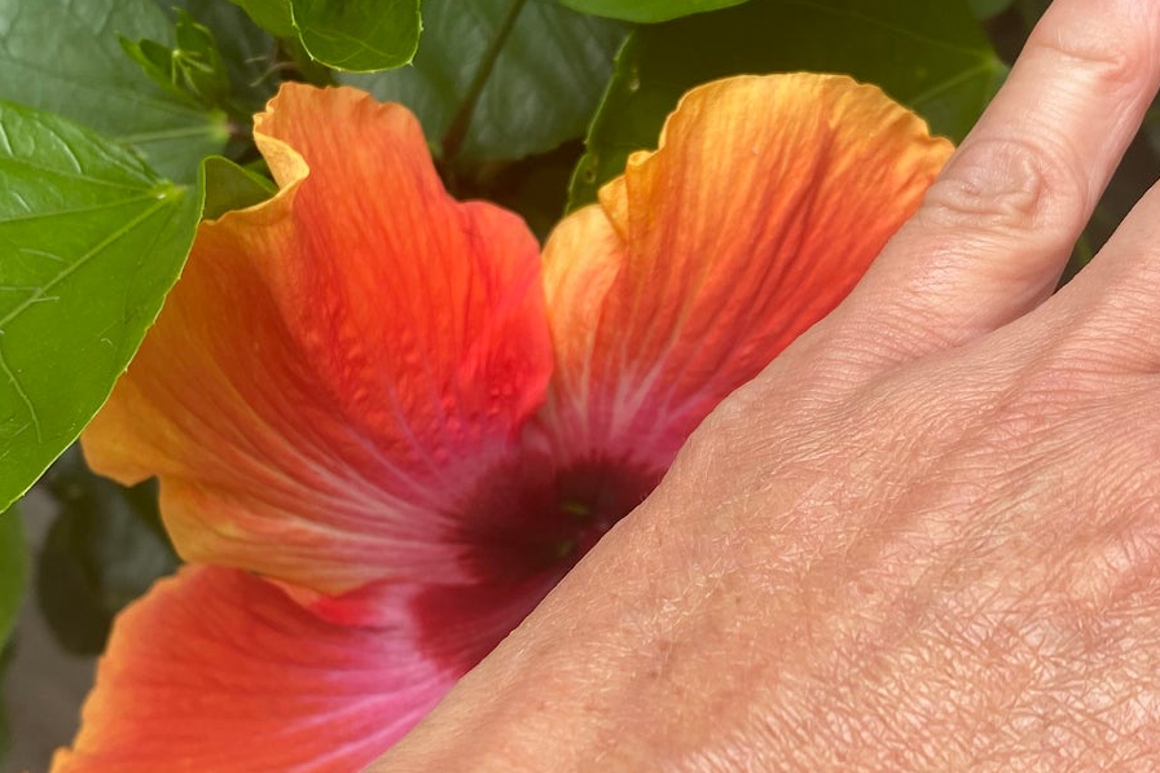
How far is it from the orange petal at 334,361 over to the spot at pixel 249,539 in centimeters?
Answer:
2.8
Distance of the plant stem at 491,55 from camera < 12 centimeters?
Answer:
nope
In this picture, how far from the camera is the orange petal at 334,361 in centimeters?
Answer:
22.5
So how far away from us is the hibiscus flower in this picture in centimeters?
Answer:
23.7
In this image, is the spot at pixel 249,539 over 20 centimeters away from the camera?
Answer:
yep
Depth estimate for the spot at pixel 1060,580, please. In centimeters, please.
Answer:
22.6
